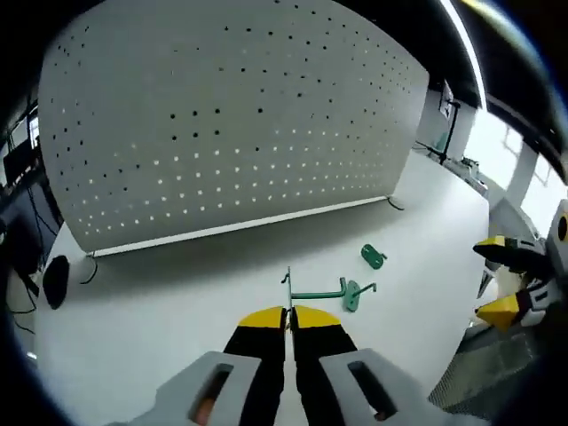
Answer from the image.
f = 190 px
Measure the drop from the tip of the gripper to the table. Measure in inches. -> 3.6
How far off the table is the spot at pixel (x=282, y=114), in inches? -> 7.0
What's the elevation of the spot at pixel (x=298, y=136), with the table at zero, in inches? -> 5.8
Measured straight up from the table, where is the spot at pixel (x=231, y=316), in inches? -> 0.0
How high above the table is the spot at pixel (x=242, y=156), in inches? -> 4.8
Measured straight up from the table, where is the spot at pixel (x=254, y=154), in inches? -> 4.8
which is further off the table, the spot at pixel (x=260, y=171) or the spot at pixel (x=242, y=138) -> spot at pixel (x=242, y=138)
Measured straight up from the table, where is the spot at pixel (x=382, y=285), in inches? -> 0.0
